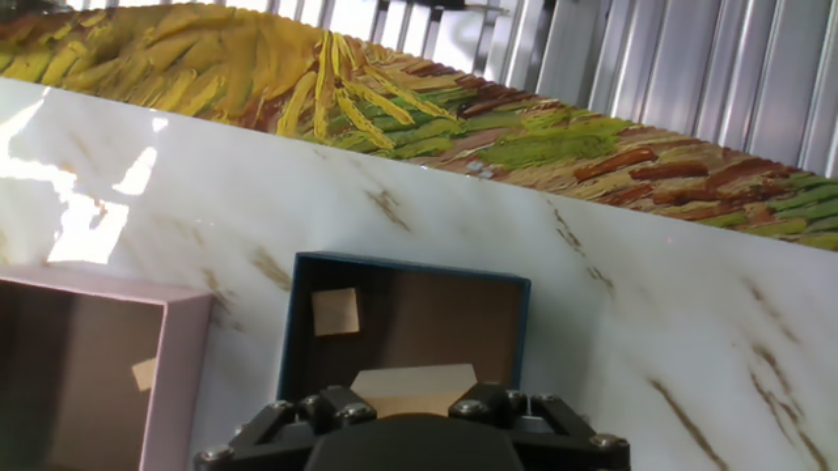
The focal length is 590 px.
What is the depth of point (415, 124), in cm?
43.5
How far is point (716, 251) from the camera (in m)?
0.428
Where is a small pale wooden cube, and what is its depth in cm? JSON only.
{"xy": [333, 302], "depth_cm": 40.2}
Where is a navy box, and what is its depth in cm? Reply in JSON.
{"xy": [440, 314], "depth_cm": 42.9}
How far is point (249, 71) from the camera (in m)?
0.438
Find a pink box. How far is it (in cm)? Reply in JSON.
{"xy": [102, 335], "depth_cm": 43.5}
